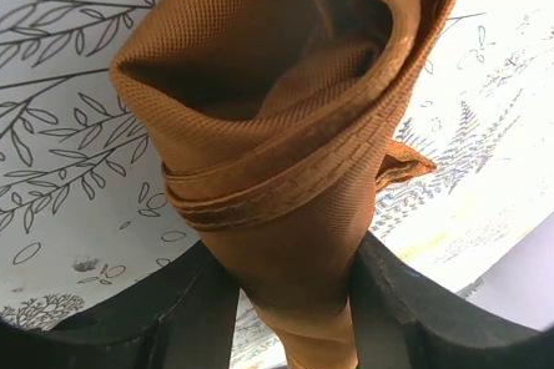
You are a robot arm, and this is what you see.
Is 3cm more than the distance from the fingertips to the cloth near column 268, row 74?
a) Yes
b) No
b)
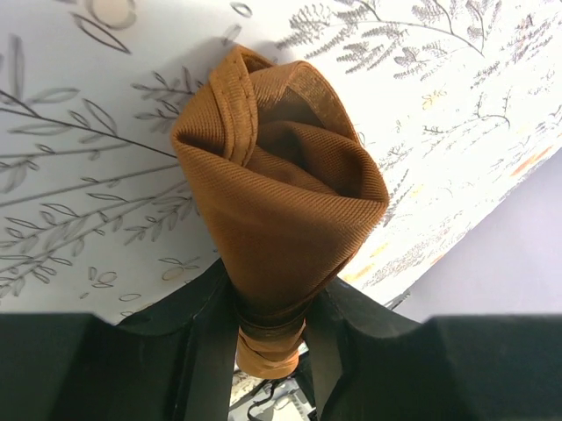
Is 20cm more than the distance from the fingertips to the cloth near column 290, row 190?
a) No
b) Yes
b)
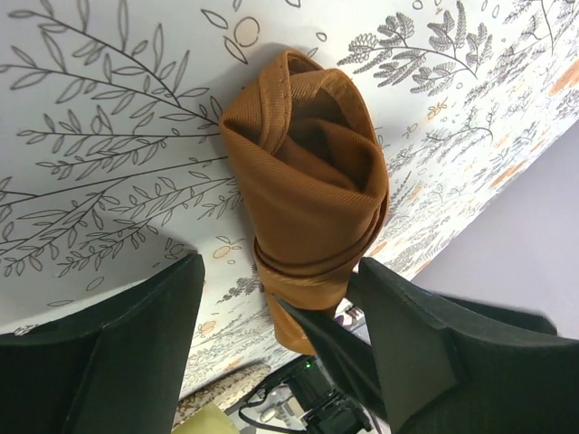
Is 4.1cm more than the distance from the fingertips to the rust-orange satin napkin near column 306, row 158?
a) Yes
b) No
b)
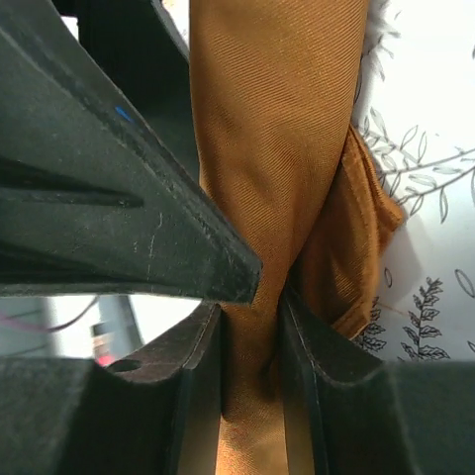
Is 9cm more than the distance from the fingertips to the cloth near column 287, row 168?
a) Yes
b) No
a)
